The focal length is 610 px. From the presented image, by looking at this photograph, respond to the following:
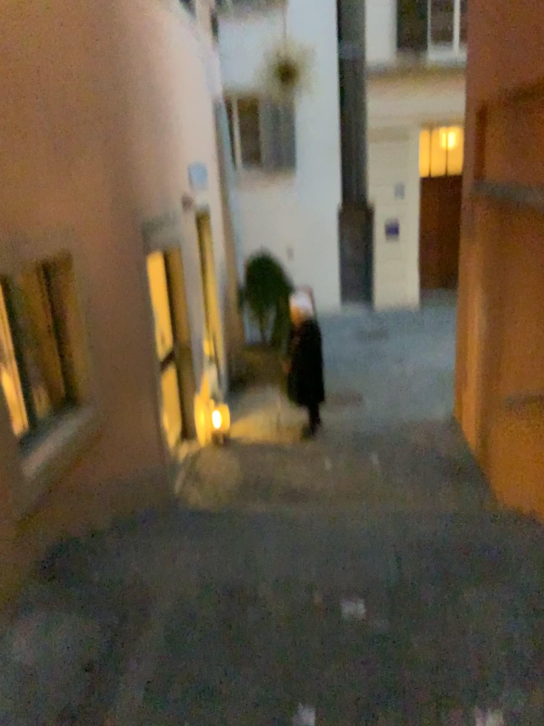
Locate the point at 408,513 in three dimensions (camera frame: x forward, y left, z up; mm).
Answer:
(3381, -764, -880)

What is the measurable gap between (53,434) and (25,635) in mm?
1019

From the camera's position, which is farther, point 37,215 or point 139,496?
point 139,496

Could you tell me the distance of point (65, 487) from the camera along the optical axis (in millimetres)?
3250

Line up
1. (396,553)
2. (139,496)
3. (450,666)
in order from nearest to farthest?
(450,666)
(396,553)
(139,496)

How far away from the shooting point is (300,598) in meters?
2.61

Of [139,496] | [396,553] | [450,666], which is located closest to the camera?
[450,666]

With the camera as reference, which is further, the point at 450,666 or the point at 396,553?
the point at 396,553

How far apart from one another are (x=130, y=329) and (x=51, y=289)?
107 cm

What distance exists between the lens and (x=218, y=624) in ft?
8.15

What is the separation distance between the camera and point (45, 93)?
314cm

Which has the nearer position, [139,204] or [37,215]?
[37,215]

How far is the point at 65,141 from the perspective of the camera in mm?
3375

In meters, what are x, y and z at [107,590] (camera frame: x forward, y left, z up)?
(2.75, 0.74, -1.06)

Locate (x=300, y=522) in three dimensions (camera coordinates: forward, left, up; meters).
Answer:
(3.36, -0.16, -0.92)

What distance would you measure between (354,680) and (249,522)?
133 centimetres

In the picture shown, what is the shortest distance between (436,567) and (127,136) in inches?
142

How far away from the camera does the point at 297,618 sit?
249 centimetres

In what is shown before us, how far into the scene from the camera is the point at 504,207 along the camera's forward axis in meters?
4.55

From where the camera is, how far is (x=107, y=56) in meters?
4.14

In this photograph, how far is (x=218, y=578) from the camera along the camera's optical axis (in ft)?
9.15

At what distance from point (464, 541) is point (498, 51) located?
3.32 meters

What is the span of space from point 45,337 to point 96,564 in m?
1.28
